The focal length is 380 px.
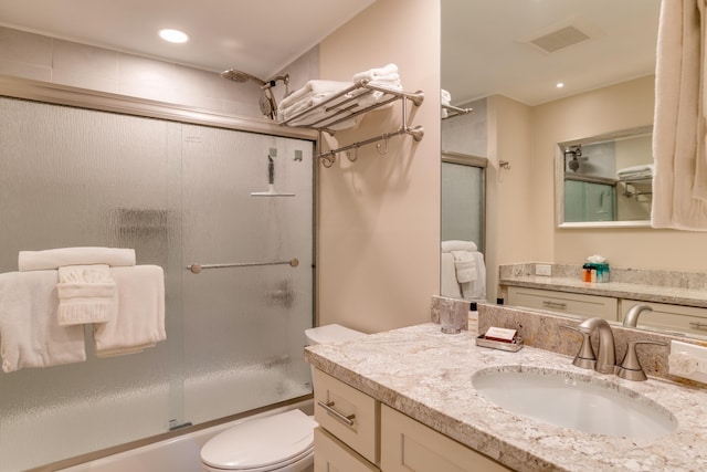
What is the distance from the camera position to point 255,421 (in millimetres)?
1638

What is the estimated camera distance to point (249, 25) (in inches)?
82.4

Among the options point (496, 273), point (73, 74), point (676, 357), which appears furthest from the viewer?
point (73, 74)

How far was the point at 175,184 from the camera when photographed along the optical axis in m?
1.85

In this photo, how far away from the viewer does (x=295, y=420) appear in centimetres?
164

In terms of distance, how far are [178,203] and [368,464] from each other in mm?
1469

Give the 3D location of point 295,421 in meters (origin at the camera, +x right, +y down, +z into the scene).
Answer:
(-0.25, 0.79, 1.63)

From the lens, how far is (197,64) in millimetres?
2582

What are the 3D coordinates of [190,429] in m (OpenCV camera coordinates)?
(-0.77, 0.91, 1.81)

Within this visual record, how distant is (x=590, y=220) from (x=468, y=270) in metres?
0.47

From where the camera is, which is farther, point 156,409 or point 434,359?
point 156,409

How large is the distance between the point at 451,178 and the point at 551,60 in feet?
1.65

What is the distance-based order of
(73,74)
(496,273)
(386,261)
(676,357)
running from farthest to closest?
(73,74), (386,261), (496,273), (676,357)

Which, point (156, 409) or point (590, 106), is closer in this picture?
point (590, 106)

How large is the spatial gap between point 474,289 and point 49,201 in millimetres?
1752

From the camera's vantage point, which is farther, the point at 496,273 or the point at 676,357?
the point at 496,273

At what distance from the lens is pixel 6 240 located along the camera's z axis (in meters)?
1.52

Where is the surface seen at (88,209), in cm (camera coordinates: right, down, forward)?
(-115, -11, 166)

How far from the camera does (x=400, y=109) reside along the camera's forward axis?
1.67 m

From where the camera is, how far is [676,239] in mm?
938

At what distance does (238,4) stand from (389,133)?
102 centimetres

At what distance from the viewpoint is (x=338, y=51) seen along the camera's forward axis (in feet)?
6.81

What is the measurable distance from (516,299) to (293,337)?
4.41ft
